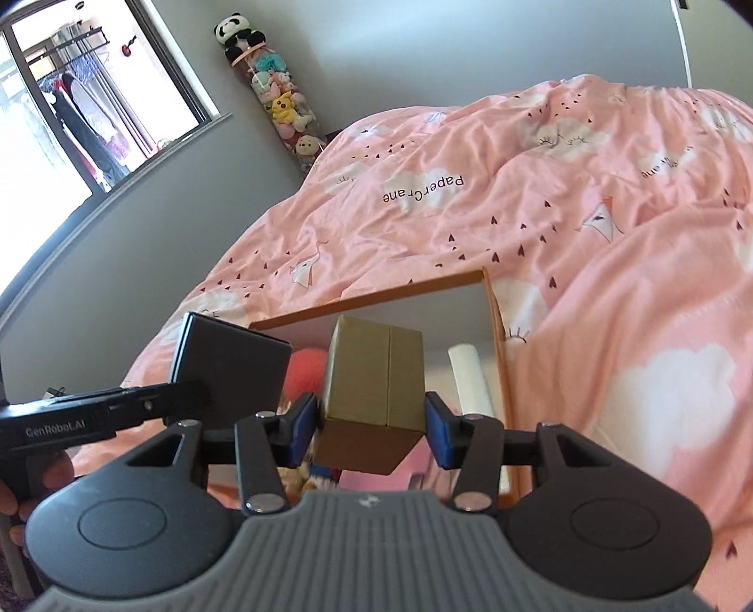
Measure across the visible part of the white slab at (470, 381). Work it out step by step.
Actual span ~ 3.0 cm
Opposite edges: (455, 385), (485, 378)
Apparent span = sqrt((485 - 455)**2 + (385 - 378)**2) = 31 px
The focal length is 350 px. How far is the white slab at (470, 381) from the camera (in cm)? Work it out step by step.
Depth = focal length * actual span / apparent span = 350 * 3.0 / 31 = 33.9 cm
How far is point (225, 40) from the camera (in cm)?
158.0
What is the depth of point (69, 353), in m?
1.066
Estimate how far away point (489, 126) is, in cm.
66.3
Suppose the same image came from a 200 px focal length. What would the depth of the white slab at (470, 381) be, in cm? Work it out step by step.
Depth = focal length * actual span / apparent span = 200 * 3.0 / 31 = 19.4 cm
